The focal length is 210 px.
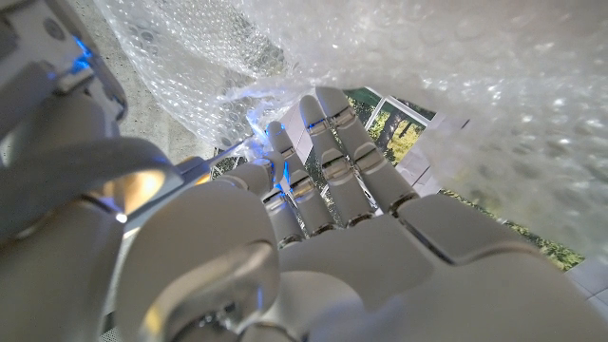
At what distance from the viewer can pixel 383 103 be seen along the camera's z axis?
525mm

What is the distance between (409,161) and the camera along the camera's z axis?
506mm

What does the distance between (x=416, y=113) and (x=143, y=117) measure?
86.6cm

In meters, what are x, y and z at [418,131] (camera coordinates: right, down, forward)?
(0.277, -0.095, 0.491)

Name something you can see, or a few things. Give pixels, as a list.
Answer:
- wrap [427,76]

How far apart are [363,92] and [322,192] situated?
286 millimetres

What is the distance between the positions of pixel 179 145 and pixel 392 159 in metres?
0.849

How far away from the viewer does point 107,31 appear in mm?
569

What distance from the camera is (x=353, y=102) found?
0.569 m

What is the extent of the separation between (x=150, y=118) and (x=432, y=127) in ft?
2.929

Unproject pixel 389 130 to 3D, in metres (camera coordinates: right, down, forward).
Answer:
(0.224, -0.104, 0.528)

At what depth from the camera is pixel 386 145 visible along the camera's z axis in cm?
53.7

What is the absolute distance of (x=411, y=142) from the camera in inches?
19.71

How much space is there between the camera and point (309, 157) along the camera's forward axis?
0.685 m

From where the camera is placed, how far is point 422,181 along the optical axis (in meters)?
0.494
